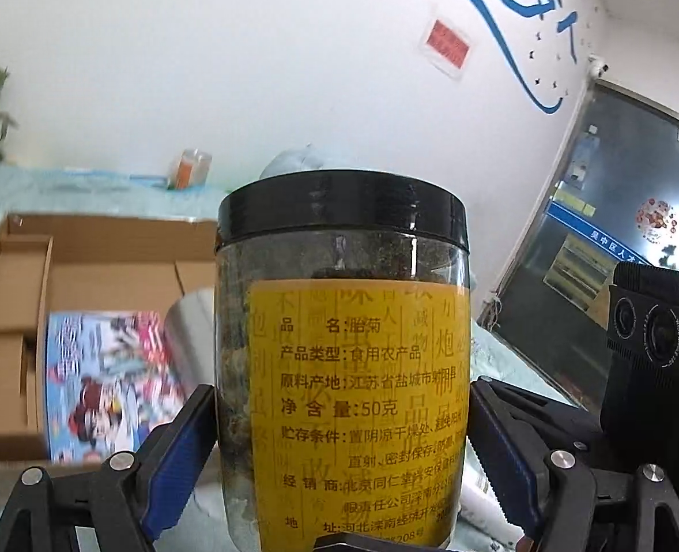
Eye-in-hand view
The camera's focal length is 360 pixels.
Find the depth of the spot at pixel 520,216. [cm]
About 236.3 cm from the camera.

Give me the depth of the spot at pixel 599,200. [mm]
It's 2102 mm away.

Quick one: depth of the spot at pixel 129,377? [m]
It's about 0.314 m away.

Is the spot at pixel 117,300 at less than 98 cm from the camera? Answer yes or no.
yes

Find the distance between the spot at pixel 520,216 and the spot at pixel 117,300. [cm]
That's roughly 258.3 cm.

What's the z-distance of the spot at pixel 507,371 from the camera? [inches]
It's roughly 27.6 in from the lens.

